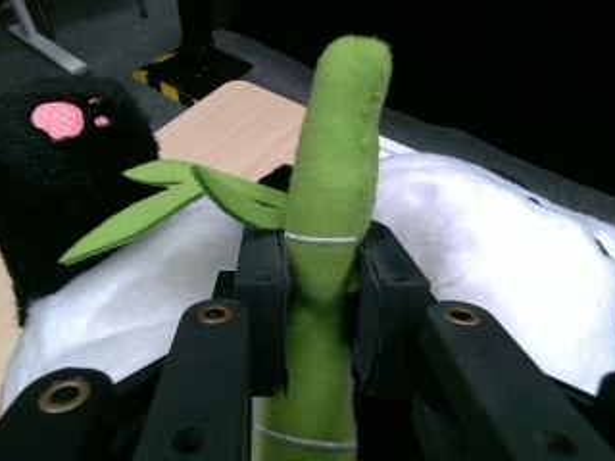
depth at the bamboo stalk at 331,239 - 0.09 m
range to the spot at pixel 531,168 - 1.29 m
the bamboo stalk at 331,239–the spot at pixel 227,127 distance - 0.44 m
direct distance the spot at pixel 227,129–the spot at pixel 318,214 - 0.43 m
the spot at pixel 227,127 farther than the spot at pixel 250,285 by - 0.42 m
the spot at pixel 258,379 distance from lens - 0.08 m
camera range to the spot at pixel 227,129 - 0.49 m
